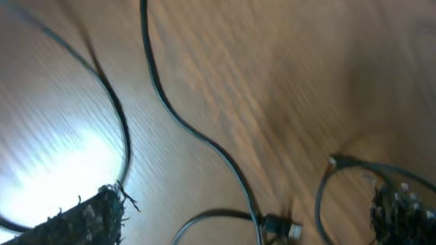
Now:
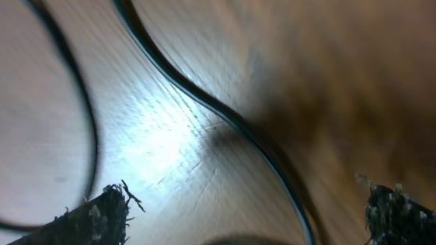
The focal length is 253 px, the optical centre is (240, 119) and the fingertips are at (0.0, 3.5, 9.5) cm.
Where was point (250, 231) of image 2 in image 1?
[223, 205]
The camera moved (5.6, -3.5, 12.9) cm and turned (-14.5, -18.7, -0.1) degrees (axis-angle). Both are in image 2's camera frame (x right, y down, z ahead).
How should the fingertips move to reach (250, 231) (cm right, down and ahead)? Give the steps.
Match in image 1: (223, 205)
Lens distortion: small
With the camera's turn undone = (223, 205) rotated by (14.5, 18.7, 0.1) degrees = (306, 139)
Shift in y = 139 - 231 = -92 px
Pixels from centre = 139 - 119 = 20 px
Depth = (focal length × move down - pixels from centre × move ahead) / shift = (253 × (-3.5) - 20 × 12.9) / (-92) = (-885.5 - 258) / (-92) = -1143.5 / (-92) = 12.4 cm
Right of the camera = (x - centre x) × depth / focal length = (250 - 240) × 12.4 / 253 = 0.5 cm
Down from the camera = (y - centre y) × depth / focal length = (231 - 119) × 12.4 / 253 = 5.5 cm
From the fingertips = (right, down, depth) - fingertips = (0.5, 5.5, 12.4) - (0.0, 3.5, 9.5) = (0.5, 2.0, 2.9) cm
Between the fingers? no
